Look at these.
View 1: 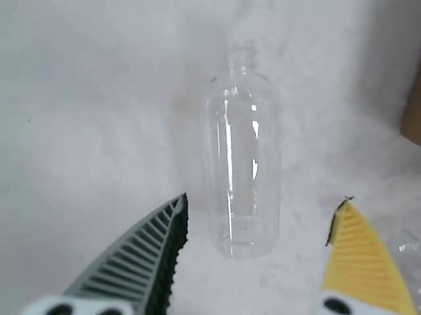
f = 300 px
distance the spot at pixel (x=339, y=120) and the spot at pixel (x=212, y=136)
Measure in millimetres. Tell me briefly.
Straight line: 74mm.

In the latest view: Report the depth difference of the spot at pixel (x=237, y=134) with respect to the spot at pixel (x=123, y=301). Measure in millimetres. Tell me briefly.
Estimated 98mm.

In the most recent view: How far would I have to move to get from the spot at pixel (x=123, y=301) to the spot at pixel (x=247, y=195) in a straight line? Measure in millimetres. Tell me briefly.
~124mm

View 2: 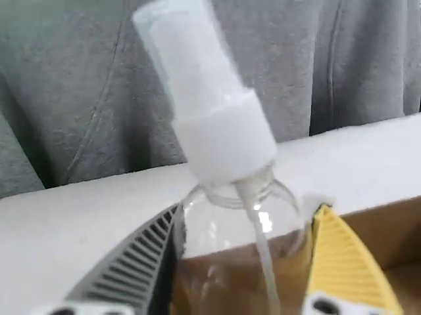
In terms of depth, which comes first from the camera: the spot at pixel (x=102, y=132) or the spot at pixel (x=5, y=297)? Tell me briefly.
It's the spot at pixel (x=5, y=297).

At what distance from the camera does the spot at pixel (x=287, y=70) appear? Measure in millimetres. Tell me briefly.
About 290mm from the camera.

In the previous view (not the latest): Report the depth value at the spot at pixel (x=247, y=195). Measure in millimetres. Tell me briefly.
Estimated at 192mm.

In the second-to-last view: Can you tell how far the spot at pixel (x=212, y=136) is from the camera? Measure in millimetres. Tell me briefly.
I'd estimate 176mm.

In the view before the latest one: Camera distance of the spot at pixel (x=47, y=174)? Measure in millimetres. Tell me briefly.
The spot at pixel (x=47, y=174) sits about 187mm away.

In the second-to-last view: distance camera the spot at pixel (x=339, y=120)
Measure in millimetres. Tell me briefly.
Maybe 171mm.

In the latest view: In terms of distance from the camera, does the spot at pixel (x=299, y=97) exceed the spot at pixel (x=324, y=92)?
no

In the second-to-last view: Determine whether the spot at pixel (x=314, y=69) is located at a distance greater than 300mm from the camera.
no

